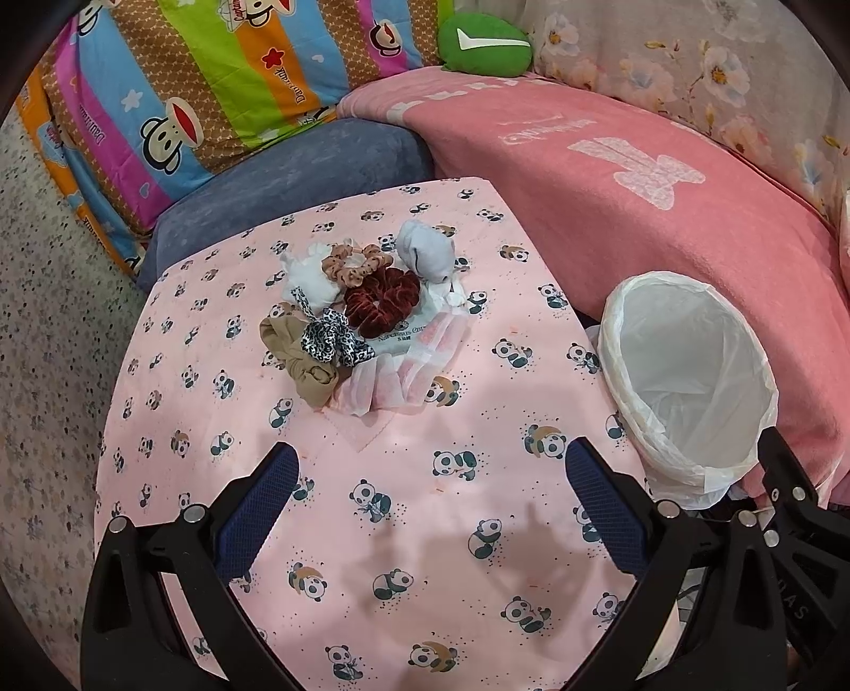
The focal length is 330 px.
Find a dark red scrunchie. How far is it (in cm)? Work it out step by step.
Position in the image: (388, 296)
Edges: (349, 323), (417, 276)
Apparent span = sqrt((417 - 349)^2 + (323 - 276)^2) = 83 px
True span ≈ 7.9 cm
Distance from the camera = focal length * true span / apparent span = 330 * 7.9 / 83 = 31.4 cm
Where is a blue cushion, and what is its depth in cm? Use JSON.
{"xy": [338, 159], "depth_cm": 64.0}
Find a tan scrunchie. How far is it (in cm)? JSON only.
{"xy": [317, 380], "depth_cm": 26.2}
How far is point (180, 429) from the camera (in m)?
0.283
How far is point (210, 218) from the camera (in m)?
0.540
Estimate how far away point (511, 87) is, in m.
0.707
